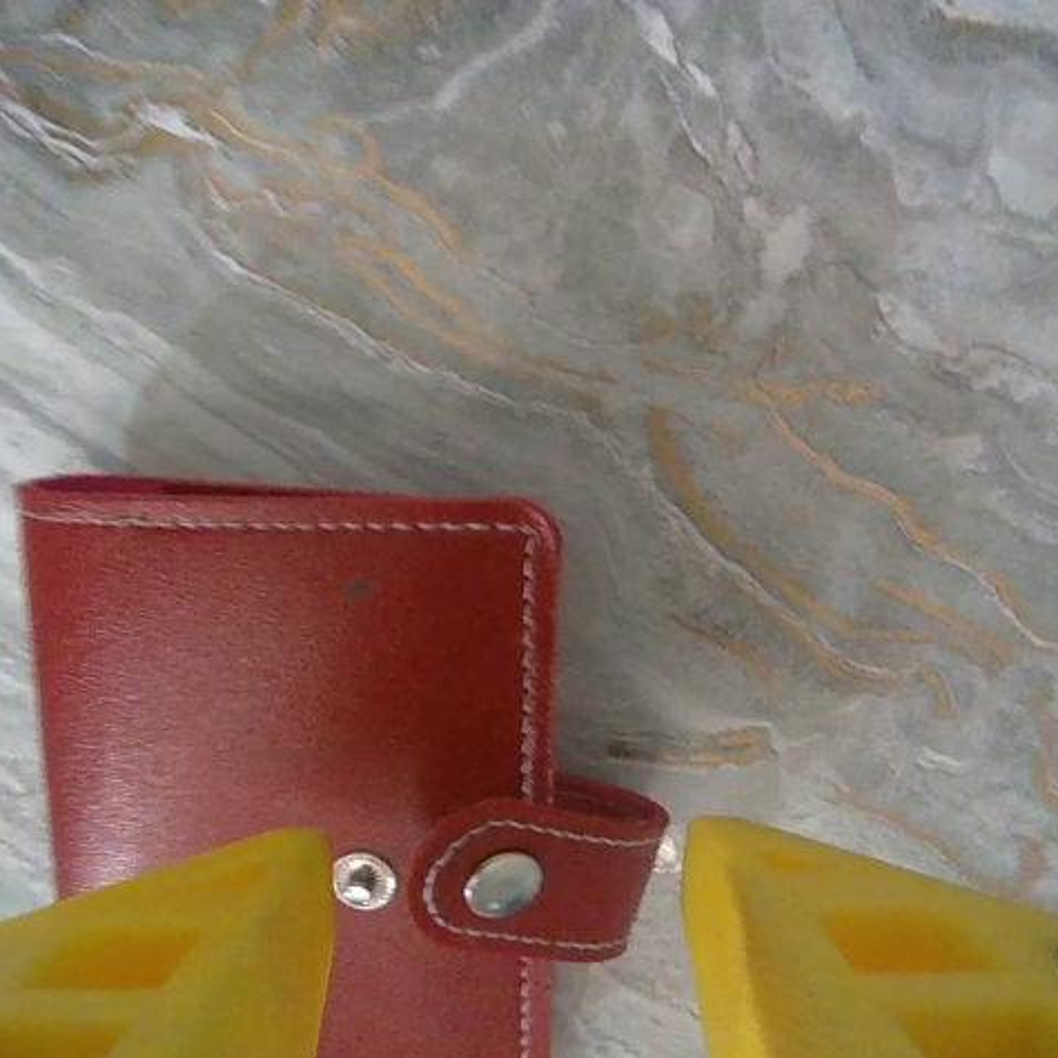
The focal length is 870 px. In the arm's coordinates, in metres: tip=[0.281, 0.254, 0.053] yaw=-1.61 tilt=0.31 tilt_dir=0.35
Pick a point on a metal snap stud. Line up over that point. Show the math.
Metal snap stud: at (504, 885)
Spot straight below the gripper: (522, 806)
Offset right in the image ~ -0.003 m
Offset up in the image ~ -0.010 m
Image right, in the arm's axes = (cos(yaw), sin(yaw)) = (cos(-1.61), sin(-1.61)) = (-0.039, -0.999)
Image up, in the arm's axes = (-sin(yaw), cos(yaw)) = (0.999, -0.039)
Move = offset right * image right + offset up * image up = -0.003 * (-0.039, -0.999) + (-0.010) * (0.999, -0.039) = (-0.010, 0.003) m
New position = tip + move = (0.281, 0.254) + (-0.010, 0.003) = (0.271, 0.257) m
Distance to move = sqrt((-0.010)**2 + 0.003**2) = 0.010 m
Lined up before moving (within 0.02 m)? 0.010 < 0.02, so yes
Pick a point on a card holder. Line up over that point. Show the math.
Card holder: at (266, 655)
Spot straight below the gripper: (522, 806)
Offset right in the image ~ -0.033 m
Offset up in the image ~ 0.018 m
Image right, in the arm's axes = (cos(yaw), sin(yaw)) = (cos(-1.61), sin(-1.61)) = (-0.039, -0.999)
Image up, in the arm's axes = (-sin(yaw), cos(yaw)) = (0.999, -0.039)
Move = offset right * image right + offset up * image up = -0.033 * (-0.039, -0.999) + 0.018 * (0.999, -0.039) = (0.019, 0.032) m
New position = tip + move = (0.281, 0.254) + (0.019, 0.032) = (0.300, 0.286) m
Distance to move = sqrt(0.019**2 + 0.032**2) = 0.037 m
Lined up before moving (within 0.02 m)? 0.037 >= 0.02, so no
